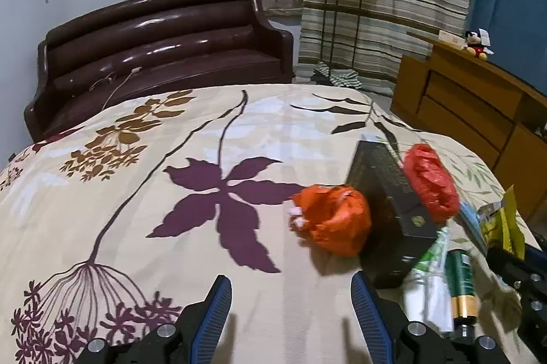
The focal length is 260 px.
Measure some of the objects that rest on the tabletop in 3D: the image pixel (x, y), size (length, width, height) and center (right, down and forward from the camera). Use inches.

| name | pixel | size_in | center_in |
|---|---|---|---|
| orange plastic bag | [337, 218] | [2.1, 1.3, 1.5] | [1.3, 1.0, 6.2] |

